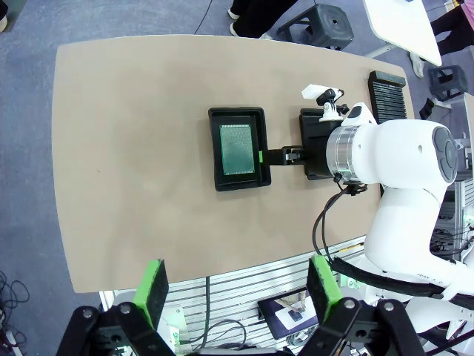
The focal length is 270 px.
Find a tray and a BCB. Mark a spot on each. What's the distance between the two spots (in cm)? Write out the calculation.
Tray: at (238, 178), depth ≈ 64.0 cm
BCB: at (237, 147), depth ≈ 63.9 cm
Difference in the image plane ≈ 7.5 cm
Depth difference = 64.0 − 63.9 = 0.1 cm
Straight-line distance = √(difference in the image plane² + depth difference²) = √(7.5² + 0.1²) = 7.5 cm
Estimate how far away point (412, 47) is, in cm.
91.3
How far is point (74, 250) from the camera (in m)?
0.51
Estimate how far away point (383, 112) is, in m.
0.79
